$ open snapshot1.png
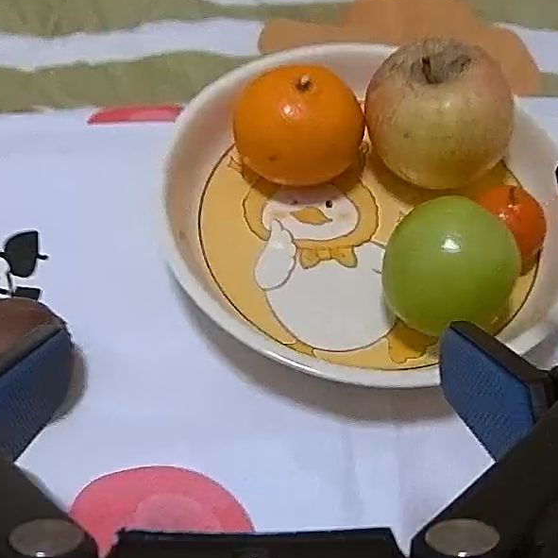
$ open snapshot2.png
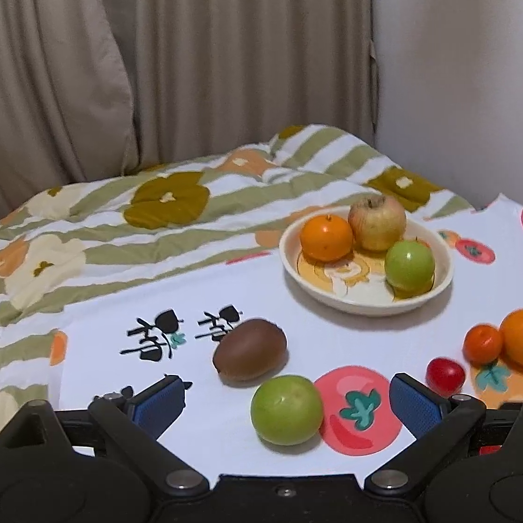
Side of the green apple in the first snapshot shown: right.
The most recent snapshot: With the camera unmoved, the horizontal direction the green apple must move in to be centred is left.
